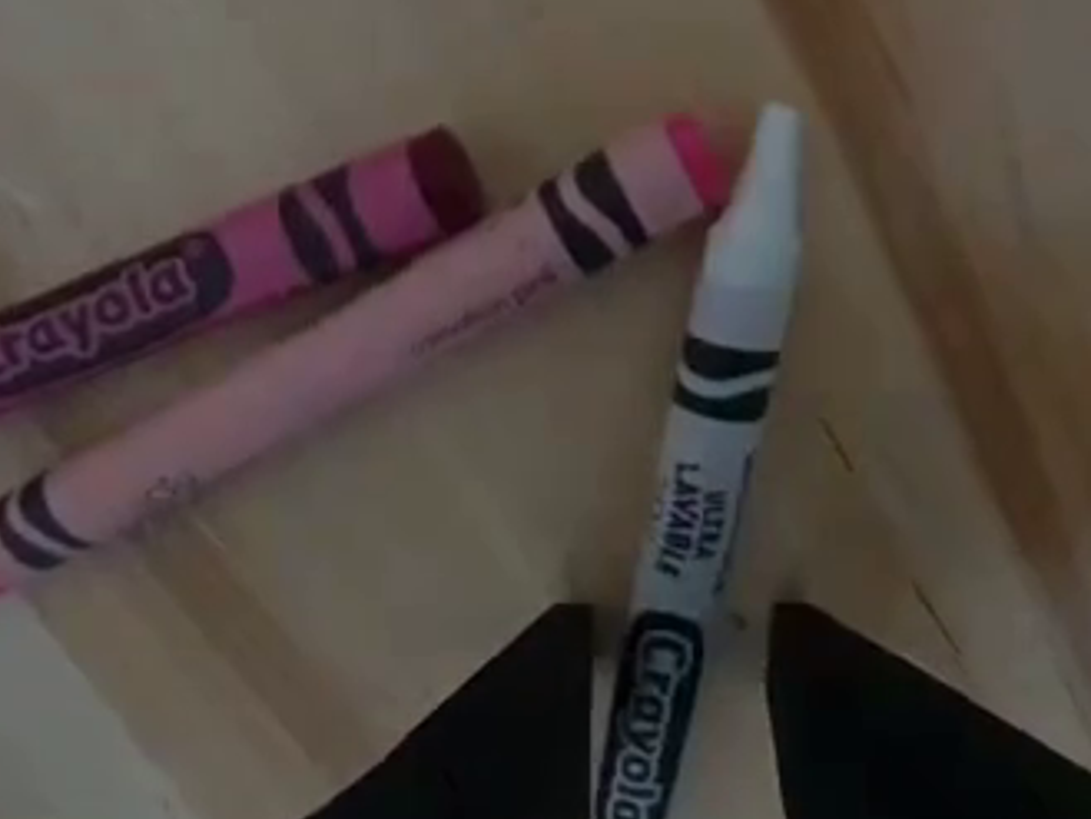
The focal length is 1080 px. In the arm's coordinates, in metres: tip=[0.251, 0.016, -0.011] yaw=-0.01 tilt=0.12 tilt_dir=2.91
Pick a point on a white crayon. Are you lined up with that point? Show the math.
White crayon: pixel (671, 538)
Where the gripper would land: (703, 654)
Offset right in the image ~ -0.003 m
Offset up in the image ~ 0.016 m
Image right, in the arm's axes = (cos(yaw), sin(yaw)) = (cos(-0.01), sin(-0.01)) = (1.000, -0.010)
Image up, in the arm's axes = (-sin(yaw), cos(yaw)) = (0.010, 1.000)
Move = offset right * image right + offset up * image up = -0.003 * (1.000, -0.010) + 0.016 * (0.010, 1.000) = (-0.003, 0.016) m
Goal = tip + move = (0.251, 0.016) + (-0.003, 0.016) = (0.248, 0.032) m
Distance to move = sqrt((-0.003)**2 + 0.016**2) = 0.016 m
Lined up (within 0.02 m)? 0.016 < 0.02, so yes
